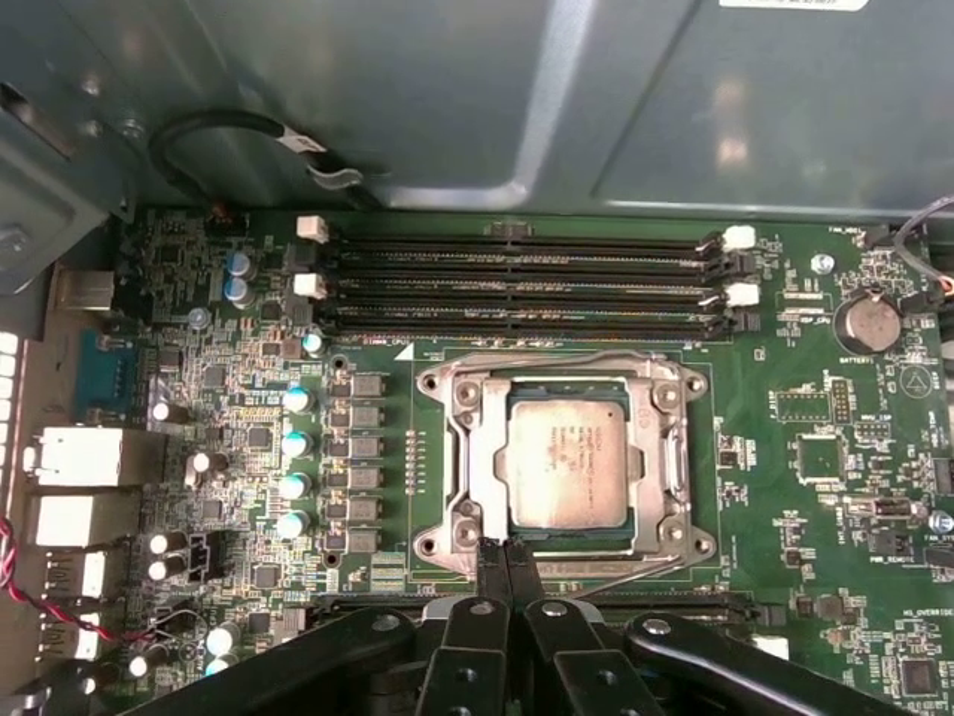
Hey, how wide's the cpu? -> Around 44 millimeters, I'd say.
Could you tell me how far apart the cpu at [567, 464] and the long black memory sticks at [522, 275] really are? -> Somewhere around 69 millimeters.
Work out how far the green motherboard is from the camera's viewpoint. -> Roughly 213 millimeters.
